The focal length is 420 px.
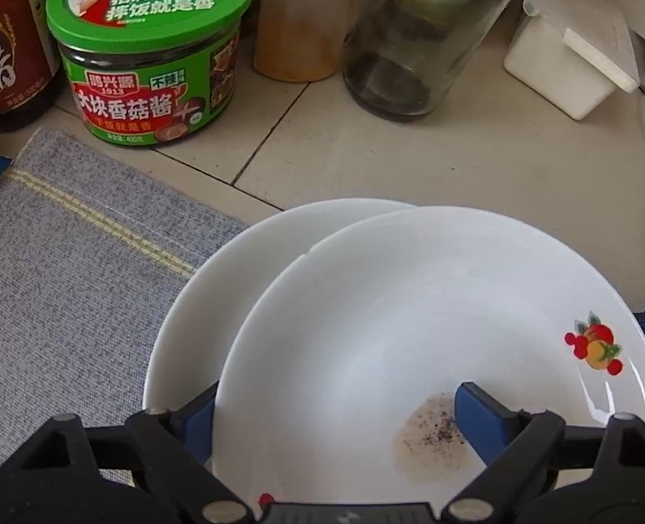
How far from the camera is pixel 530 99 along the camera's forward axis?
0.302 metres

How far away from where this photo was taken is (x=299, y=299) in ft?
0.465

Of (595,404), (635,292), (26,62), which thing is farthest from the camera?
(635,292)

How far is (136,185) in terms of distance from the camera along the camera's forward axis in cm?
19.7

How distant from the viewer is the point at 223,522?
5.5 cm

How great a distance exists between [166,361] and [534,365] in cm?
14.9

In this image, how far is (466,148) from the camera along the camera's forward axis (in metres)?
0.256

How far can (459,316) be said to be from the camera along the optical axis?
165 mm

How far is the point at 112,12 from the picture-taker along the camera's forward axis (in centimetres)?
14.3

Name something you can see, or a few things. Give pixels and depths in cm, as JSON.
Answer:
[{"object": "grey cloth", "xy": [43, 260], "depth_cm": 17.1}, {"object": "green-lidded sauce jar", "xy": [149, 45], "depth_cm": 14.5}]

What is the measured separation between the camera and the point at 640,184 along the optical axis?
301mm

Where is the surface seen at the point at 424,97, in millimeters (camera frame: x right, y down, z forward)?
(60, -100, 234)

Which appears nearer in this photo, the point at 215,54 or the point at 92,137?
the point at 215,54

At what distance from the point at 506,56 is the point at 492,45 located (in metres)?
0.036

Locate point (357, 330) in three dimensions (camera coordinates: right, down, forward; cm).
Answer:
(1.3, 2.5, 15.3)

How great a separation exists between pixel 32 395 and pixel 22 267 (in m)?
0.062

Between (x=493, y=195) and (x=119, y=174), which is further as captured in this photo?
(x=493, y=195)

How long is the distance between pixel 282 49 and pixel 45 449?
231mm
